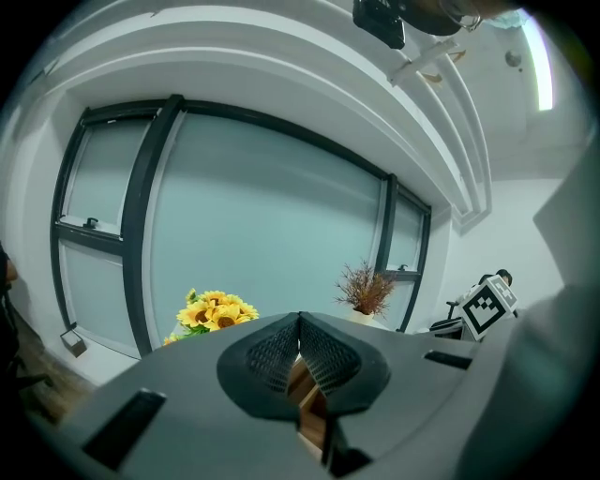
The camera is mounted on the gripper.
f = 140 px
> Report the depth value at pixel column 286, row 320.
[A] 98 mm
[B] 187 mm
[A] 98 mm
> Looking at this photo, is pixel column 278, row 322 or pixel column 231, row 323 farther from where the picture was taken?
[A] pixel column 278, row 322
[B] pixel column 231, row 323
[B] pixel column 231, row 323
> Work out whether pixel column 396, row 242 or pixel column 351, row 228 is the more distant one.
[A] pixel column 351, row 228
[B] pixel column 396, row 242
[B] pixel column 396, row 242
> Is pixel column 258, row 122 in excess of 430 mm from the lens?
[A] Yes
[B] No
[A] Yes
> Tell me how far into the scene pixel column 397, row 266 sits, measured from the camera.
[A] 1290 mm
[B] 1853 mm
[A] 1290 mm
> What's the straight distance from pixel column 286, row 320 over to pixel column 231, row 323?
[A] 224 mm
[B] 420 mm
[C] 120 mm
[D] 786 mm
[A] 224 mm
